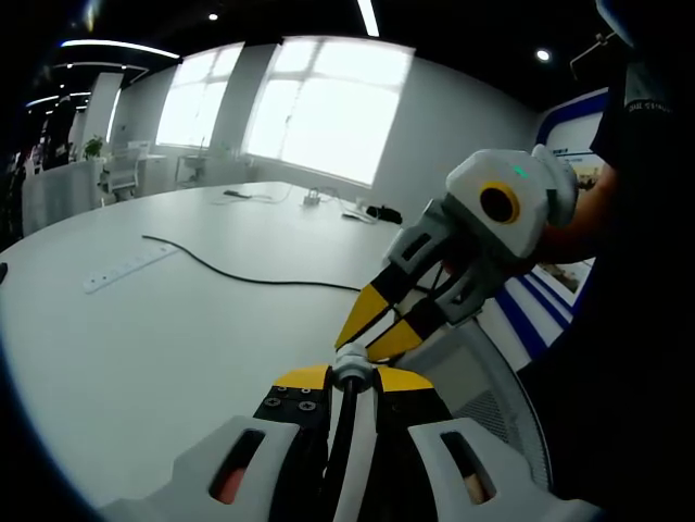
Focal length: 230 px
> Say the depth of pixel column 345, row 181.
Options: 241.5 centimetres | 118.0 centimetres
241.5 centimetres
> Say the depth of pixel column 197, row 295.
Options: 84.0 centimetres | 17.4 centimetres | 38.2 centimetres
38.2 centimetres
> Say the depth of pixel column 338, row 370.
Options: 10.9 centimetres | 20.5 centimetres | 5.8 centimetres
10.9 centimetres
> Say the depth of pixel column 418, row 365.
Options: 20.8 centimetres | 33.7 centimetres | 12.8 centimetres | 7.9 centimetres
33.7 centimetres
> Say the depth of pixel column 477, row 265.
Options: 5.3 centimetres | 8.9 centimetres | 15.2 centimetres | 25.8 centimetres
15.2 centimetres
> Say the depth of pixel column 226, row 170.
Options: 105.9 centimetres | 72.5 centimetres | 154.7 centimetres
154.7 centimetres
